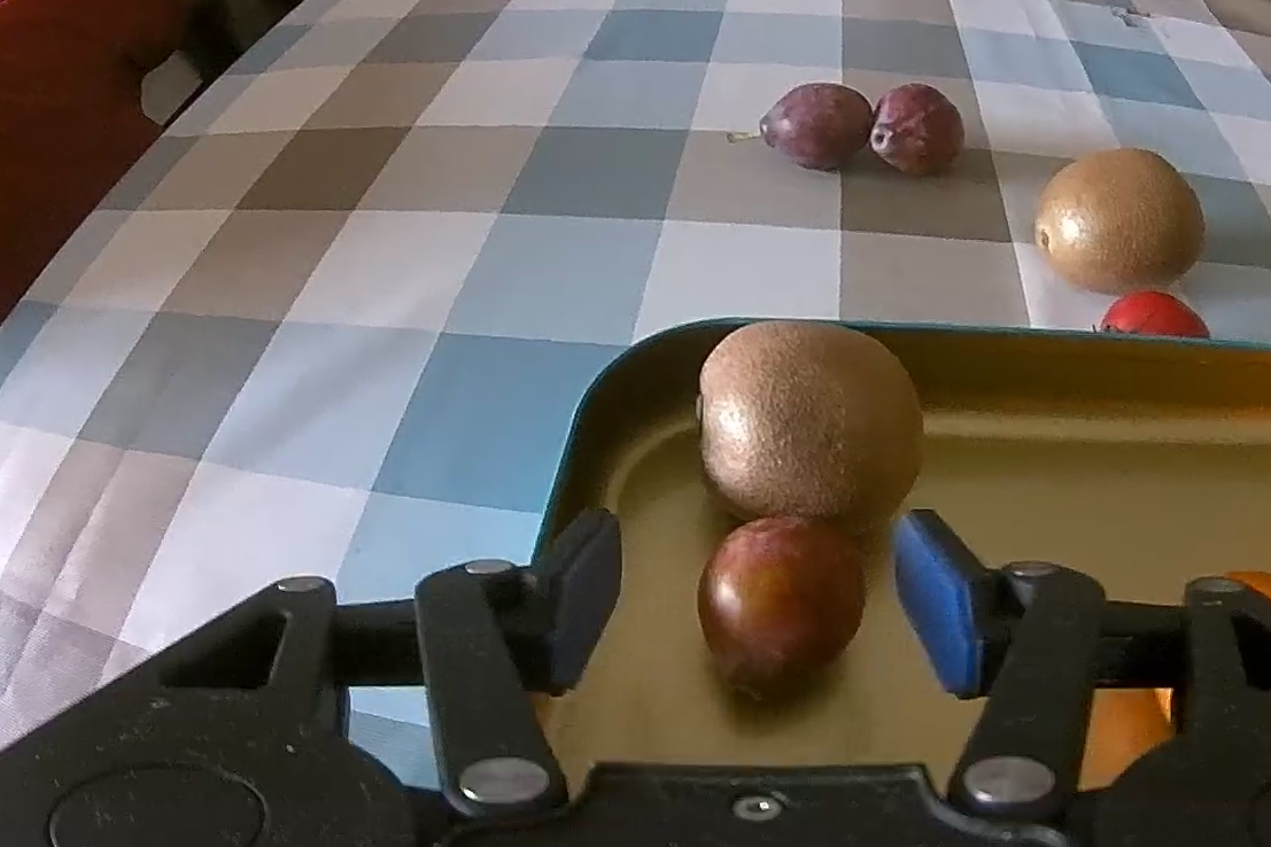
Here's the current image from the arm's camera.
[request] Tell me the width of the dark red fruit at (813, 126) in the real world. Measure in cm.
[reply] 3.6 centimeters.
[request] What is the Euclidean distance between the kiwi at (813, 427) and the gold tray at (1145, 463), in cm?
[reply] 10.7 centimeters.
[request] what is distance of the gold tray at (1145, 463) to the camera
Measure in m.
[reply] 0.228 meters.
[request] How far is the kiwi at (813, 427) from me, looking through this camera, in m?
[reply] 0.191 meters.
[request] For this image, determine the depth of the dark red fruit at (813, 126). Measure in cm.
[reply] 31.5 centimeters.
